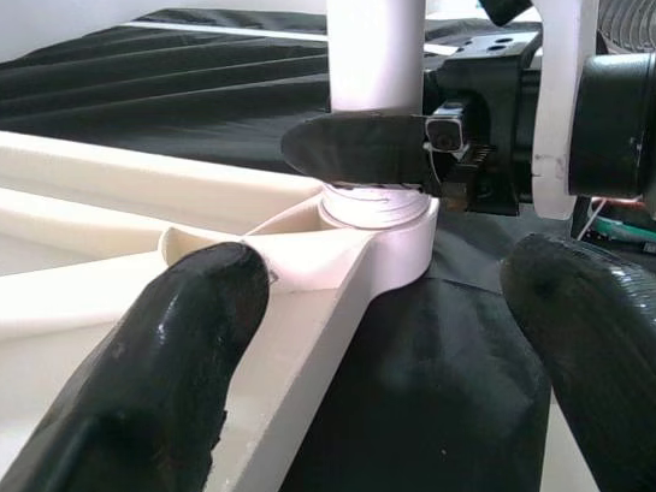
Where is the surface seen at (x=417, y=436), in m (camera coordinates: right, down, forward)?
(0.036, 0.076, 0.196)

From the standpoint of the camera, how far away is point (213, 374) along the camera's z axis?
7.2 centimetres

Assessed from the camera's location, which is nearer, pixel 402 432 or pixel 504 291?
pixel 504 291

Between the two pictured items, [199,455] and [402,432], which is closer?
[199,455]

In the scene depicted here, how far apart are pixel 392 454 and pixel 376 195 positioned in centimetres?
10.8

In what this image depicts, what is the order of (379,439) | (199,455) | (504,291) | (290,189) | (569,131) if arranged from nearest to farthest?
(199,455), (504,291), (569,131), (379,439), (290,189)

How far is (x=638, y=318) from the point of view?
0.209ft

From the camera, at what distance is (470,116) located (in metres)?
0.159

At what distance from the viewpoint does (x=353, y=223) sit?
23.6 cm

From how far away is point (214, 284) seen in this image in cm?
7.9

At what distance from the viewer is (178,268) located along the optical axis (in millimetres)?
80

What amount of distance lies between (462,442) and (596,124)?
0.127 meters

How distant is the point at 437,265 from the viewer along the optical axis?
0.930ft

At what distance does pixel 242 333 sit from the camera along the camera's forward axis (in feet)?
0.284

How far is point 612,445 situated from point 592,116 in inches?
4.14

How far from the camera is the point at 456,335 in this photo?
23.9 cm

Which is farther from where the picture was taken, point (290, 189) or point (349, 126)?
point (290, 189)

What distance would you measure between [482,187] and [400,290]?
0.105m

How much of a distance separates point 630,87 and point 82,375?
0.486 ft

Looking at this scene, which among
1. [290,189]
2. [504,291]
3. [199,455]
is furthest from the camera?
[290,189]

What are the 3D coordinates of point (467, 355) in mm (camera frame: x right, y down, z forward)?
(65, 51, 227)

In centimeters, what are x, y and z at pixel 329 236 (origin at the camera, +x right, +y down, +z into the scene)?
(0.1, -0.4, 23.0)
